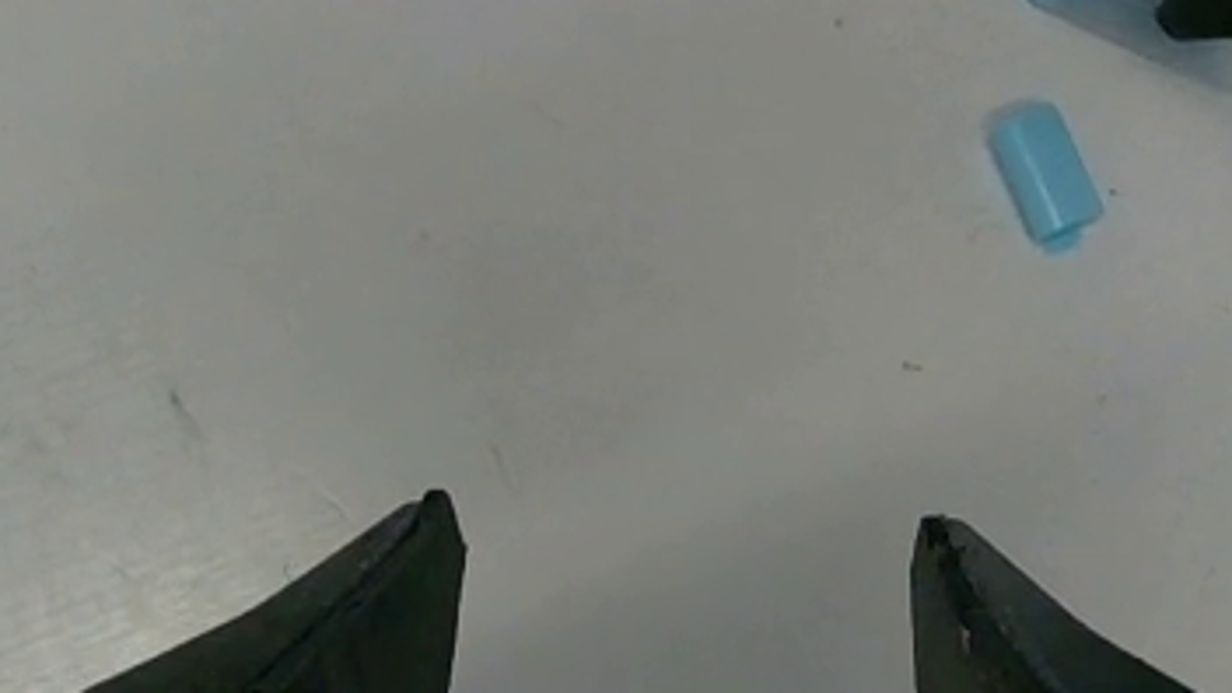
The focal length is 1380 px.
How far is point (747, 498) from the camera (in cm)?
39.8
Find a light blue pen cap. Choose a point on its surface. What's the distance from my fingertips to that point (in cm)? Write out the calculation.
Where the fingertips would meet: at (686, 543), depth ≈ 14.9 cm
Light blue pen cap: at (1051, 187), depth ≈ 42.4 cm
Ahead = object depth - fingertip depth = 42.4 - 14.9 = 27.5 cm
Right of the fingertips ≈ 10.2 cm
Down from the fingertips ≈ -7.7 cm
Distance = √(ahead² + right² + down²) = √(27.5² + 10.2² + (-7.7)²) = 30.3 cm
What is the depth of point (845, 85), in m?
0.431
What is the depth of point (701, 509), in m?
0.394
